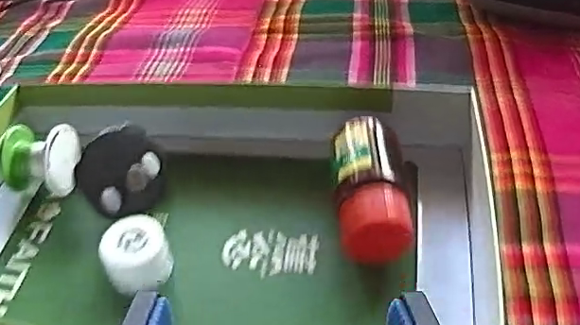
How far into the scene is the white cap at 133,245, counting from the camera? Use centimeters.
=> About 22.6cm.
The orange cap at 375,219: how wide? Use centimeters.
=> About 2.8cm.
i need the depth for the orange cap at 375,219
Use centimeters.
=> About 21.7cm.
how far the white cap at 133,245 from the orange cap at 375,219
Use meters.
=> About 0.095m.
